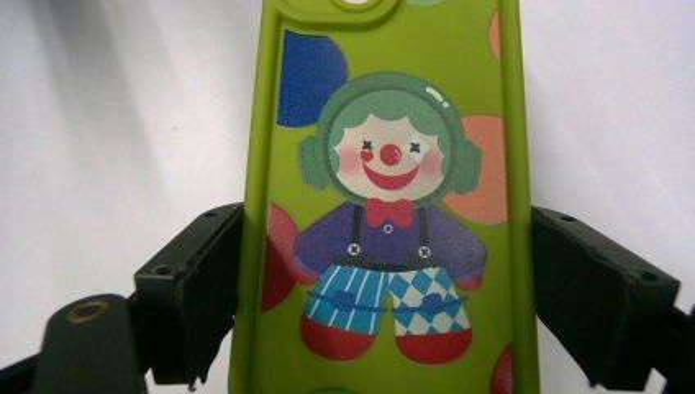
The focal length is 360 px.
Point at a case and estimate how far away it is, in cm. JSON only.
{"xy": [386, 204], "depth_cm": 8.3}
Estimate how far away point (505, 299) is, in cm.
8.0
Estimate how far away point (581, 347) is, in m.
0.069
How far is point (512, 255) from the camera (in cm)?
8.1
